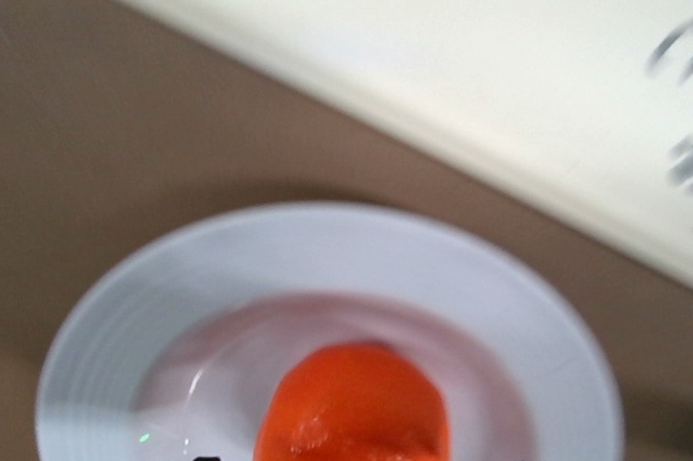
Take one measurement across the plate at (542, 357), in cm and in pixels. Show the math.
True span ≈ 21.3 cm
Opposite edges: (37, 404), (619, 404)
Span in pixels = 619 − 37 = 582 px
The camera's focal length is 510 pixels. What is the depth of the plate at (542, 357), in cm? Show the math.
Distance = focal length × true span / span in pixels = 510 × 21.3 / 582 = 18.7 cm
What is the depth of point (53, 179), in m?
0.169
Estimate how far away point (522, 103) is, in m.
0.159
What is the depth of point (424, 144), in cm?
16.5
